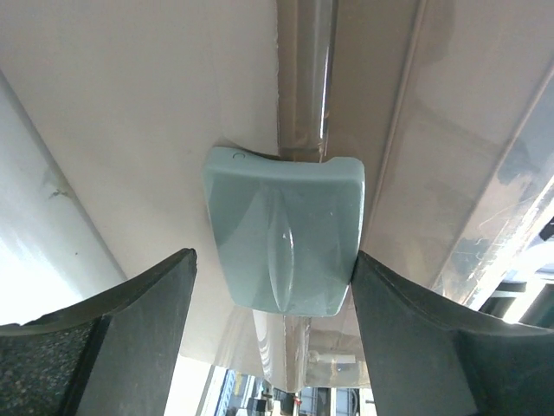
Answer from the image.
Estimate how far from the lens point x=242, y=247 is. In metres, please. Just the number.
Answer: 0.134
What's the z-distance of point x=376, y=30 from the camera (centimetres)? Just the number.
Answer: 8.9
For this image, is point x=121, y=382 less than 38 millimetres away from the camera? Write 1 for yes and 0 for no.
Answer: 0
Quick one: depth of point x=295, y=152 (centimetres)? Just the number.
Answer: 11.2
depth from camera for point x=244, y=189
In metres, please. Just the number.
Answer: 0.113
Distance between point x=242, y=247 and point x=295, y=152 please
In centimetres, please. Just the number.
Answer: 4.5
